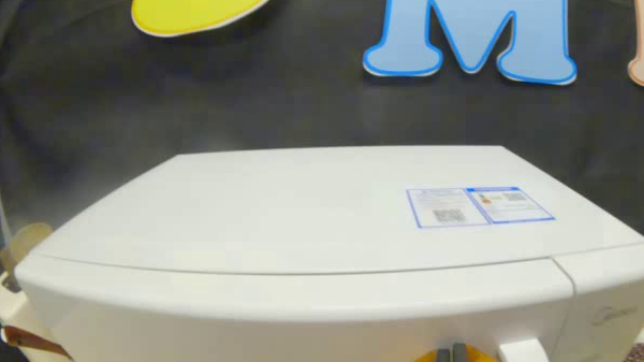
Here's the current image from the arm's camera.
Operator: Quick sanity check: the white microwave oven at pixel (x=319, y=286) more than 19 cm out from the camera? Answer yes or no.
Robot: No.
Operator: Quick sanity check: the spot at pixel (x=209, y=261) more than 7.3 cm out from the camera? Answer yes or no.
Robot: Yes.
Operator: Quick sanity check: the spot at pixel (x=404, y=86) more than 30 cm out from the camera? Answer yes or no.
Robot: Yes.
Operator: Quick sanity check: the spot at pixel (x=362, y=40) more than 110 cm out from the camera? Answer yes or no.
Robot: No.
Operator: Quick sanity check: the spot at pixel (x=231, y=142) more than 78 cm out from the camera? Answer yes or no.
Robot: No.
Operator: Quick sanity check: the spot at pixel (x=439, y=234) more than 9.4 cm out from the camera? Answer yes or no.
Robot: Yes.
